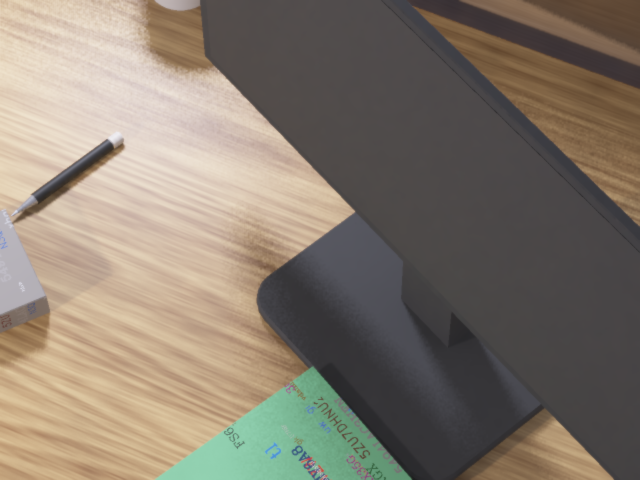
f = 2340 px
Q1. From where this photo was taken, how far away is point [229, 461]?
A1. 5.7 feet

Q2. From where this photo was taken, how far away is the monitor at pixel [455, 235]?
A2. 5.3 feet

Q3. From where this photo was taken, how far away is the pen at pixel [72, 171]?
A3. 6.1 feet

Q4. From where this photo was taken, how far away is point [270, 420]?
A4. 5.8 feet

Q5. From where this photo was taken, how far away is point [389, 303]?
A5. 5.9 feet

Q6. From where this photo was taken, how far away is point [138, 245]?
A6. 6.1 feet

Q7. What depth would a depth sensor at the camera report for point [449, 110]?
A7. 4.9 feet

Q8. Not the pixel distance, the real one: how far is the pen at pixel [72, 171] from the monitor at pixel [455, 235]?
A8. 1.3 feet

